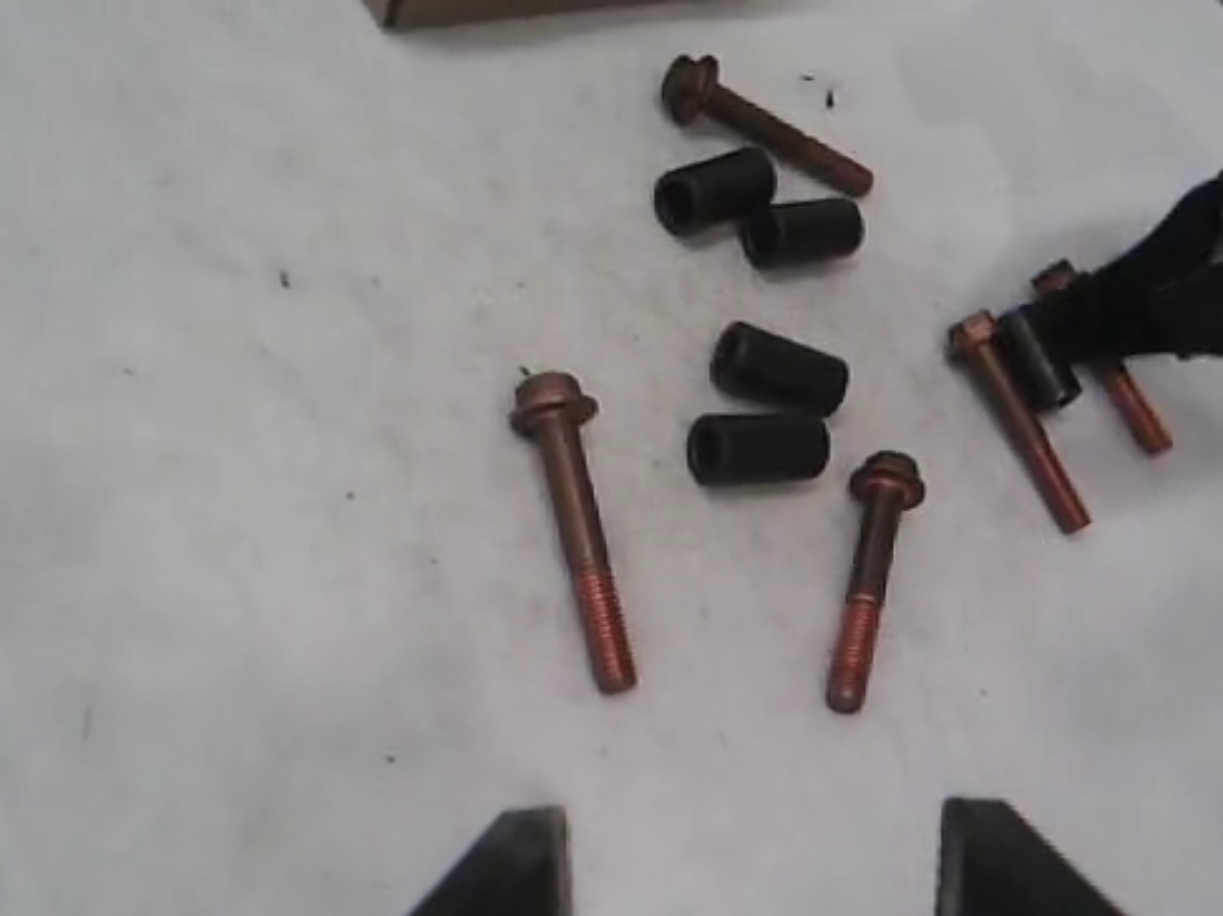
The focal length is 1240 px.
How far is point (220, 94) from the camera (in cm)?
28.4
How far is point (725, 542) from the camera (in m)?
0.307
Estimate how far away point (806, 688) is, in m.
0.300
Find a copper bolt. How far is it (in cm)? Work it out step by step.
Pixel: (549, 403)
Edge pixels: (541, 373), (633, 658)
Span in pixels = sqrt((633 - 541)^2 + (658 - 373)^2) = 299 px
Physical span: about 6.7 cm
Distance = focal length * physical span / span in pixels = 1240 * 6.7 / 299 = 27.8 cm
